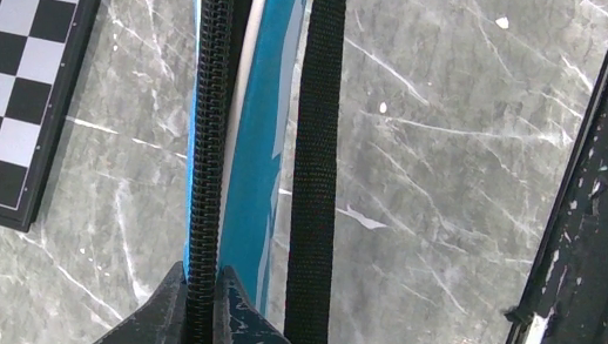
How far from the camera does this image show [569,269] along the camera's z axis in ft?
1.23

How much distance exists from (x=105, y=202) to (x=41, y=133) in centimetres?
7.6

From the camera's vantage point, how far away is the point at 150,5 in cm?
42.8

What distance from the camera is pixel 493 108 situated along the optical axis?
1.306ft

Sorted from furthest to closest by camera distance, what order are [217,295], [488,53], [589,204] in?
[488,53] > [589,204] > [217,295]

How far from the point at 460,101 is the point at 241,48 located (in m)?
0.31

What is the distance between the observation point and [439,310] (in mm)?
372

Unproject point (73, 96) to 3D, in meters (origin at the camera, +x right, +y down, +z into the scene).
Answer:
(-0.198, -0.065, 0.417)

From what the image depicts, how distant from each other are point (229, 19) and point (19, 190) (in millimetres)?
345

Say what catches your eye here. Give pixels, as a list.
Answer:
- black strap (316, 105)

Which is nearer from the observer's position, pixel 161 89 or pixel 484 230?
pixel 484 230

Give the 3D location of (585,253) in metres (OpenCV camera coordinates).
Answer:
(0.191, 0.057, 0.375)

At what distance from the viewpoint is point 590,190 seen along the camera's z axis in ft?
1.26

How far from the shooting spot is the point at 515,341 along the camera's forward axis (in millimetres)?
366

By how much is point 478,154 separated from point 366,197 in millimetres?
85

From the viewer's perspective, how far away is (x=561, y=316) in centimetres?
36.7

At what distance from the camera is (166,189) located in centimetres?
39.8

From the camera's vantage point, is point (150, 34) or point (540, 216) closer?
point (540, 216)
